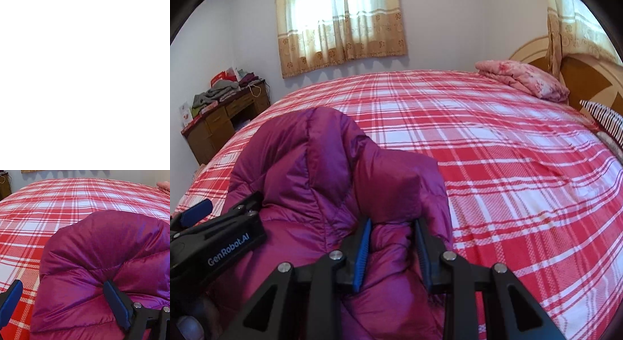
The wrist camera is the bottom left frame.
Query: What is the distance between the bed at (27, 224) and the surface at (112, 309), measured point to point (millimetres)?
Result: 321 millimetres
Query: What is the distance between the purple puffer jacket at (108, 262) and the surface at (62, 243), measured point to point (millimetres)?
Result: 52 millimetres
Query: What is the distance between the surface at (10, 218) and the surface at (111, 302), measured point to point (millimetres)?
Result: 400 millimetres
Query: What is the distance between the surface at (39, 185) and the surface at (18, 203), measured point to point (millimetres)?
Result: 442 millimetres
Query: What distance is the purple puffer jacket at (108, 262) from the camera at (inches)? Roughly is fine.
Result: 5 inches
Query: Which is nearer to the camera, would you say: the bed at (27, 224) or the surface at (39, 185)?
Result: the bed at (27, 224)
